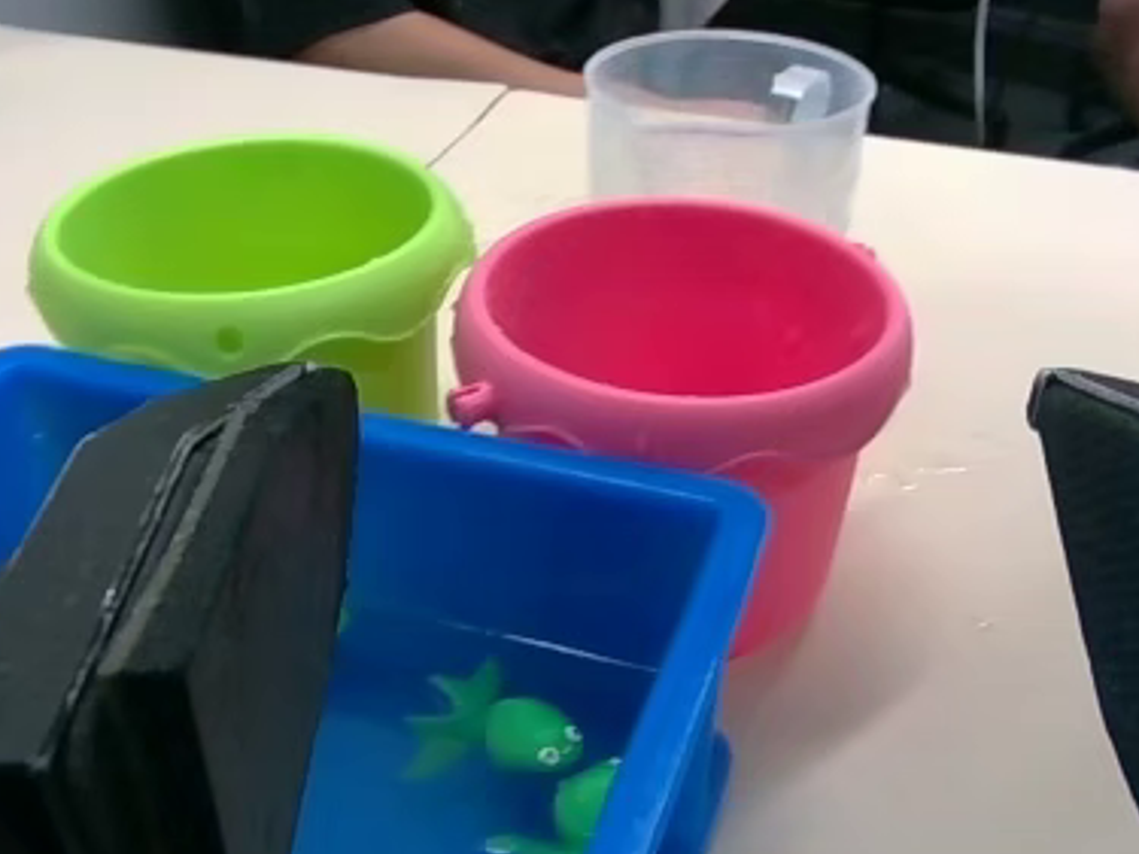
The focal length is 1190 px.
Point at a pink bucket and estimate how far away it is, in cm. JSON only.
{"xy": [675, 332], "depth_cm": 35.8}
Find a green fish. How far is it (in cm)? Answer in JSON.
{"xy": [526, 733], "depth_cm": 28.2}
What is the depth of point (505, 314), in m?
0.316
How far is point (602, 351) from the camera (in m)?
0.353
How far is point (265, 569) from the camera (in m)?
0.071
